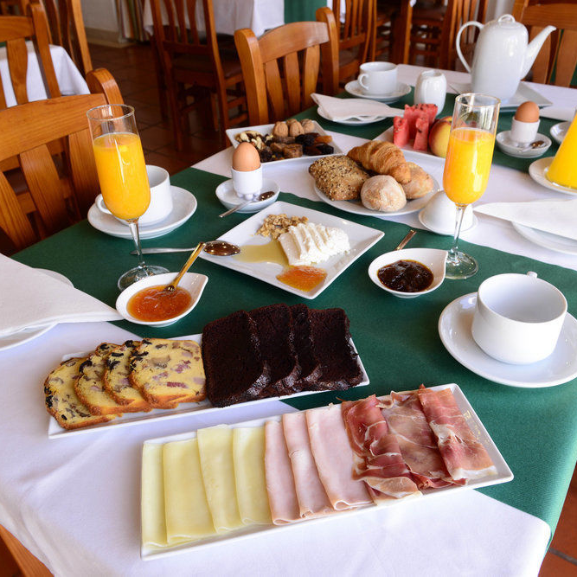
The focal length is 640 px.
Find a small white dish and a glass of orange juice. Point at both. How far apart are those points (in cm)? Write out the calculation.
Small white dish: at (504, 372), depth ≈ 62.8 cm
Glass of orange juice: at (468, 168), depth ≈ 75.7 cm
Offset in the image plane ≈ 22.5 cm
Depth offset = 75.7 - 62.8 = 12.9 cm
Total distance = √(offset in the image plane² + depth offset²) = √(22.5² + 12.9²) = 25.9 cm
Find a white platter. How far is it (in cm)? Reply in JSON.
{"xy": [362, 510], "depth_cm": 49.9}
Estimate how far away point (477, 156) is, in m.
0.752
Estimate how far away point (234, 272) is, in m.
0.794
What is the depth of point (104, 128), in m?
0.734
